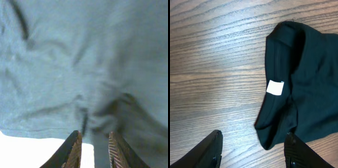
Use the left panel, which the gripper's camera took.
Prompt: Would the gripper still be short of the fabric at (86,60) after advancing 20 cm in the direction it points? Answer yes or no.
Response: No

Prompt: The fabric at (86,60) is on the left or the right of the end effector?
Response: Easy: left.

